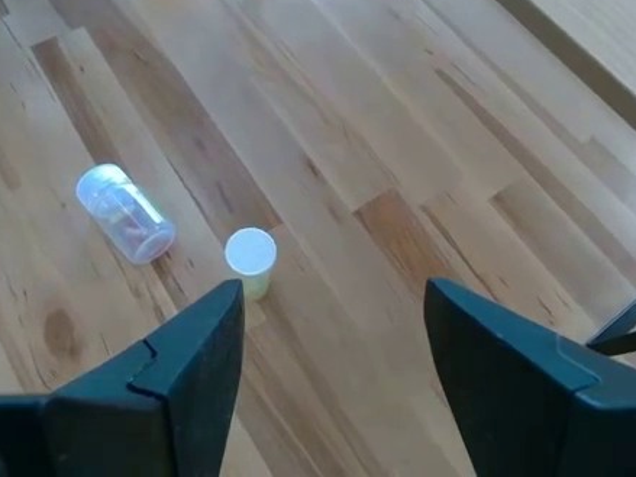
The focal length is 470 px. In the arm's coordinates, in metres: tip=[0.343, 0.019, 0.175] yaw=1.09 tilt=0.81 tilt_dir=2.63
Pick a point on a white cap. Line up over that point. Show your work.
White cap: pixel (251, 244)
Going straight down, the gripper lands at: (304, 384)
Error right in the image: about -0.031 m
Error up in the image: about 0.063 m
Image right, in the arm's axes = (cos(yaw), sin(yaw)) = (cos(1.09), sin(1.09)) = (0.462, 0.887)
Image up, in the arm's axes = (-sin(yaw), cos(yaw)) = (-0.887, 0.462)
Move = error right * image right + error up * image up = -0.031 * (0.462, 0.887) + 0.063 * (-0.887, 0.462) = (-0.070, 0.002) m
Goal = tip + move = (0.343, 0.019) + (-0.070, 0.002) = (0.273, 0.021) m
Distance to move = sqrt((-0.070)^2 + 0.002^2) = 0.070 m
Lined up to begin with (within 0.02 m)? 0.070 >= 0.02, so no
